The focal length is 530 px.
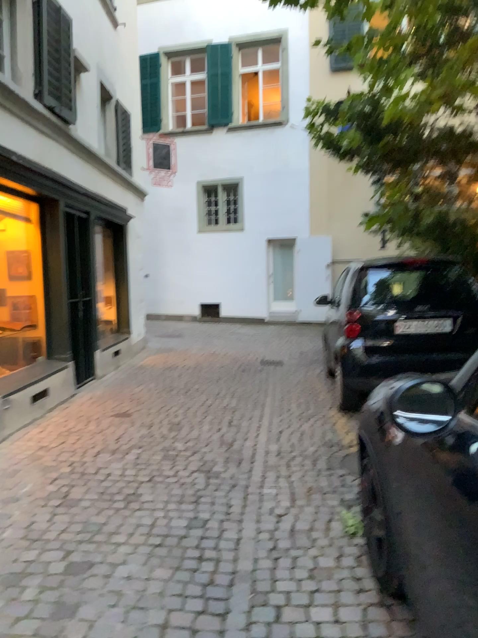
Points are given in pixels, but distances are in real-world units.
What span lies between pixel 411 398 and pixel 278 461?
2523 mm

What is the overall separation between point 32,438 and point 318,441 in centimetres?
228

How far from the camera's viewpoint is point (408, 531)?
1.86 meters

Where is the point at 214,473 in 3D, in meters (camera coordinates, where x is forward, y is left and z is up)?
(3.57, 0.16, -1.09)

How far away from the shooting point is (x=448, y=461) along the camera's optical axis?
1385mm

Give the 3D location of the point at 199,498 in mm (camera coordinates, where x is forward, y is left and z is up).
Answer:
(3174, 233, -1116)

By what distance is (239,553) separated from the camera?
2568 millimetres

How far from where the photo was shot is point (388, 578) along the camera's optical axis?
2.29 metres

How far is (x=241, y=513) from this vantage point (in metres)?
2.98

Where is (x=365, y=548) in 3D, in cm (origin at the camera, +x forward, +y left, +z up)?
(253, -61, -113)

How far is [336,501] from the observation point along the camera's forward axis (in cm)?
310

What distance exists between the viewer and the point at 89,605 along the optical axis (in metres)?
2.17

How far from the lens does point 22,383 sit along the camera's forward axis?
4.71 m

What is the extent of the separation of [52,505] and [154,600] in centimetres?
113

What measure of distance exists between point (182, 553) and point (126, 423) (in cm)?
226

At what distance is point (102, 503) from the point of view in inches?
122
